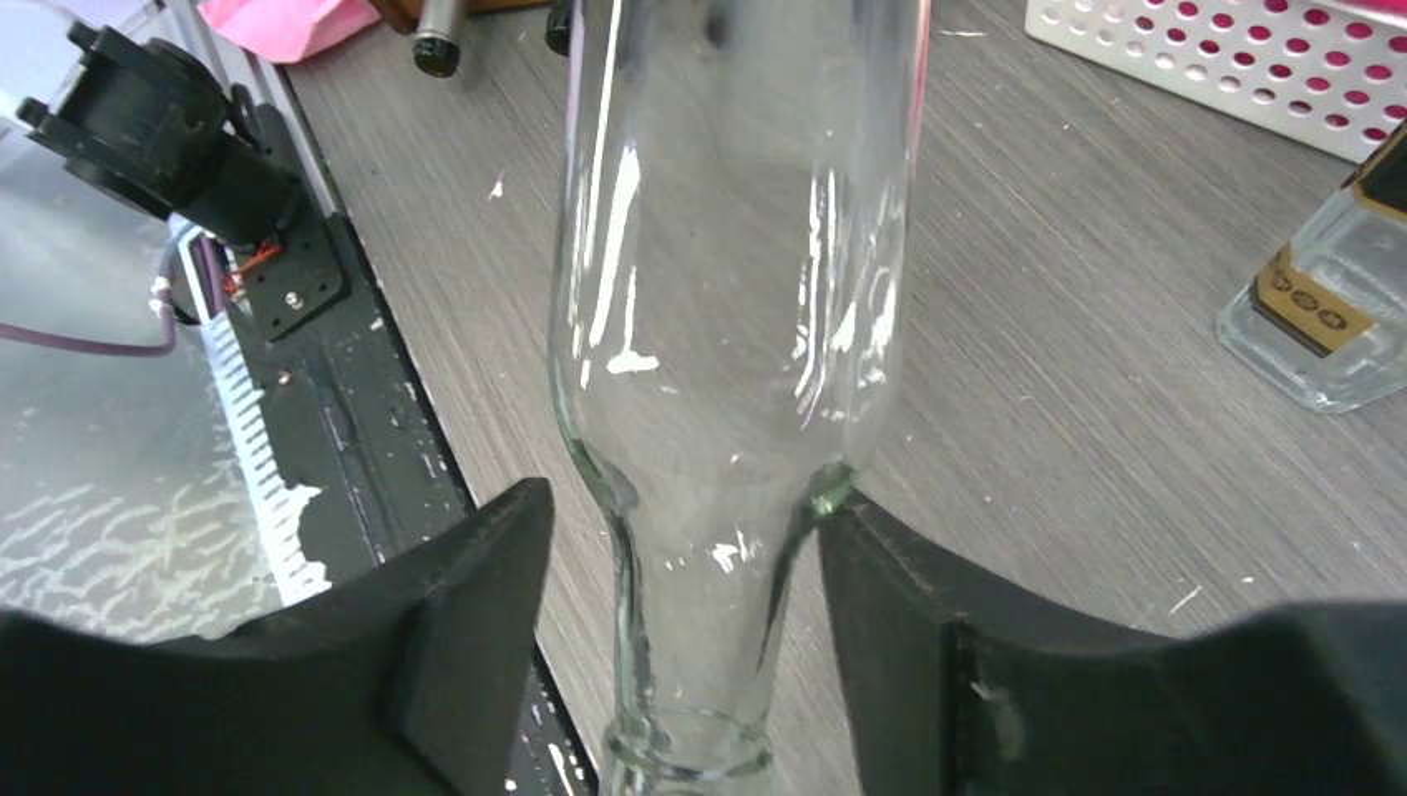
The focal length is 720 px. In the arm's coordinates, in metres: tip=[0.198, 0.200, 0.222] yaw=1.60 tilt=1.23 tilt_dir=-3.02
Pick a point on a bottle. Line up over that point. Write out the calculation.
Bottle: pixel (1311, 324)
Spot straight below the gripper: (802, 586)
Error right in the picture ≈ 0.200 m
Error up in the picture ≈ 0.081 m
Picture right, in the arm's axes = (cos(yaw), sin(yaw)) = (cos(1.60), sin(1.60)) = (-0.029, 1.000)
Picture up, in the arm's axes = (-sin(yaw), cos(yaw)) = (-1.000, -0.029)
Move = error right × picture right + error up × picture up = 0.200 × (-0.029, 1.000) + 0.081 × (-1.000, -0.029) = (-0.087, 0.198) m
New position = tip + move = (0.198, 0.200) + (-0.087, 0.198) = (0.111, 0.398) m
Length of the move = √((-0.087)² + 0.198²) = 0.216 m
Lined up to begin with (within 0.02 m)? 0.216 ≥ 0.02, so no
